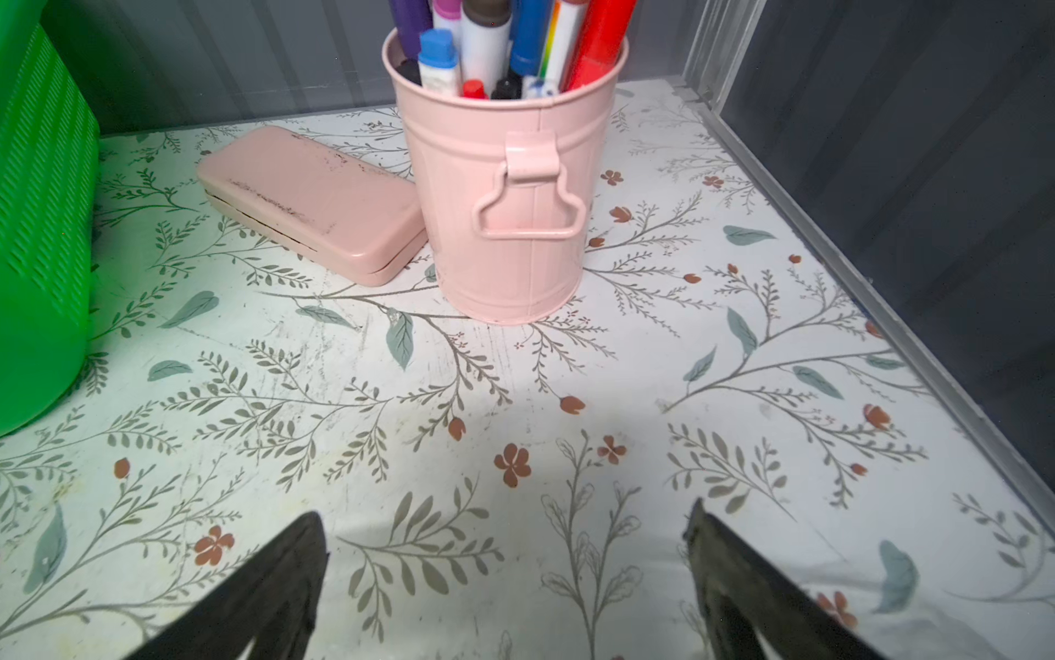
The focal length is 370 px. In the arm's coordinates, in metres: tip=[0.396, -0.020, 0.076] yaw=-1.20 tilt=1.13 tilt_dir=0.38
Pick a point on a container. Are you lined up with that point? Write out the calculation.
Container: pixel (503, 159)
Spot straight below the gripper: (513, 570)
Gap right in the picture ~ -0.005 m
Gap up in the picture ~ 0.112 m
Picture right, in the arm's axes = (cos(yaw), sin(yaw)) = (cos(-1.20), sin(-1.20)) = (0.362, -0.932)
Picture up, in the arm's axes = (-sin(yaw), cos(yaw)) = (0.932, 0.362)
Move = gap right * picture right + gap up * picture up = -0.005 * (0.362, -0.932) + 0.112 * (0.932, 0.362) = (0.103, 0.045) m
New position = tip + move = (0.396, -0.020) + (0.103, 0.045) = (0.499, 0.025) m
Length of the move = sqrt(0.103**2 + 0.045**2) = 0.112 m
Lined up (within 0.02 m)? 0.112 >= 0.02, so no
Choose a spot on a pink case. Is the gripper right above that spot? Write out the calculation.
Pink case: pixel (327, 204)
Spot straight below the gripper: (513, 570)
Gap right in the picture ~ -0.115 m
Gap up in the picture ~ 0.173 m
Picture right, in the arm's axes = (cos(yaw), sin(yaw)) = (cos(-1.20), sin(-1.20)) = (0.362, -0.932)
Picture up, in the arm's axes = (-sin(yaw), cos(yaw)) = (0.932, 0.362)
Move = gap right * picture right + gap up * picture up = -0.115 * (0.362, -0.932) + 0.173 * (0.932, 0.362) = (0.120, 0.170) m
New position = tip + move = (0.396, -0.020) + (0.120, 0.170) = (0.516, 0.150) m
Length of the move = sqrt(0.120**2 + 0.170**2) = 0.208 m
Lined up (within 0.02 m)? 0.208 >= 0.02, so no
